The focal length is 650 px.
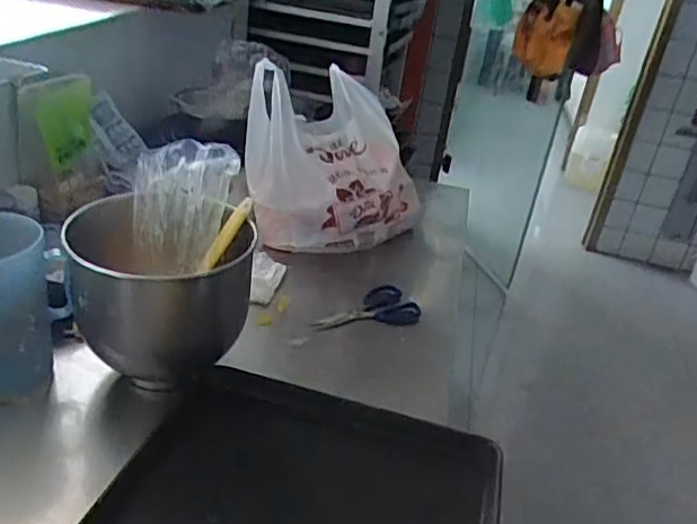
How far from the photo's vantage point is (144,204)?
83.8 cm

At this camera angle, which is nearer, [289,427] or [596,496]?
[289,427]

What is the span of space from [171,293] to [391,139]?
725 mm

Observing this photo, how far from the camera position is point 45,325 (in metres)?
0.79

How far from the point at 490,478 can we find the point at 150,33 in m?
0.94

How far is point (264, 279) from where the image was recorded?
104.7cm

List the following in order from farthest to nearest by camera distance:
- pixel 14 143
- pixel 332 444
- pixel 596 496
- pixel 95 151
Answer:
1. pixel 596 496
2. pixel 95 151
3. pixel 14 143
4. pixel 332 444

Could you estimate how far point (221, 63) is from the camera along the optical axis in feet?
4.01

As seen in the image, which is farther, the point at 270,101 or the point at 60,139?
the point at 270,101

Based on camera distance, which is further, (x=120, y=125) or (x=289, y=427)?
(x=120, y=125)

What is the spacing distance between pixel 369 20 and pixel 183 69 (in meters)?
0.43

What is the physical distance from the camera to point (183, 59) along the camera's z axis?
122.5cm

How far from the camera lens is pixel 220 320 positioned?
83.0 centimetres

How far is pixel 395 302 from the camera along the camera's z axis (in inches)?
44.51

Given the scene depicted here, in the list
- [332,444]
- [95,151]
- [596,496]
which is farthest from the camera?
[596,496]

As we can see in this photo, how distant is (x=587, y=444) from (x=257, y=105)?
70.48 inches

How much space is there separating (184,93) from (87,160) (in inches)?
11.12

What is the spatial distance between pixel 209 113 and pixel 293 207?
254 millimetres

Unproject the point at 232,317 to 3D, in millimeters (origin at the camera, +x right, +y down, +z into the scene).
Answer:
(-152, 73, 847)

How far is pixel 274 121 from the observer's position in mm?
1103

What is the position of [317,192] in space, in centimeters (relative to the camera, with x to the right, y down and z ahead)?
(-5.5, -12.3, 114.7)

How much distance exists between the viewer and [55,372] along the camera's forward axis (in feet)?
2.97

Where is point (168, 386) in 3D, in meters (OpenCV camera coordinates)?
(-0.236, 0.164, 0.850)
